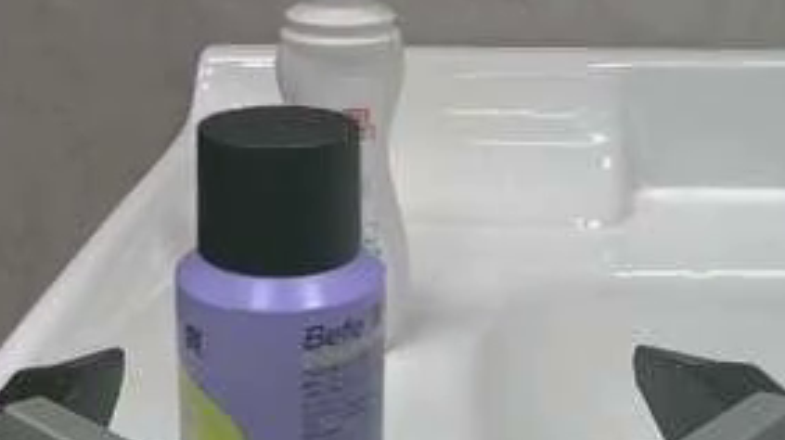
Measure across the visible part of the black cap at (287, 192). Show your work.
Real span ≈ 3.1 cm
Edge pixels: (199, 192), (357, 192)
Apparent span = 357 − 199 = 158 px
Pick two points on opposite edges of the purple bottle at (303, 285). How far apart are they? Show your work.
Real span ≈ 4.2 cm
Edge pixels: (176, 285), (382, 285)
Apparent span = 382 − 176 = 206 px
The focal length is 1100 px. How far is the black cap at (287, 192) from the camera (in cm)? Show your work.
Depth = focal length × real span / apparent span = 1100 × 3.1 / 158 = 21.6 cm
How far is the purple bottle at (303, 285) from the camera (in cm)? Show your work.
Depth = focal length × real span / apparent span = 1100 × 4.2 / 206 = 22.4 cm
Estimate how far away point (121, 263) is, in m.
0.37
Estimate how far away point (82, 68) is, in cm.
59.9
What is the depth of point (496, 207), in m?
0.51
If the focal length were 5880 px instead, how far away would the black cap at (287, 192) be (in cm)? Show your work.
Depth = focal length × real span / apparent span = 5880 × 3.1 / 158 = 115.4 cm
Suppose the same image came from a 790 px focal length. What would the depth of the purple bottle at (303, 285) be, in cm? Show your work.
Depth = focal length × real span / apparent span = 790 × 4.2 / 206 = 16.1 cm
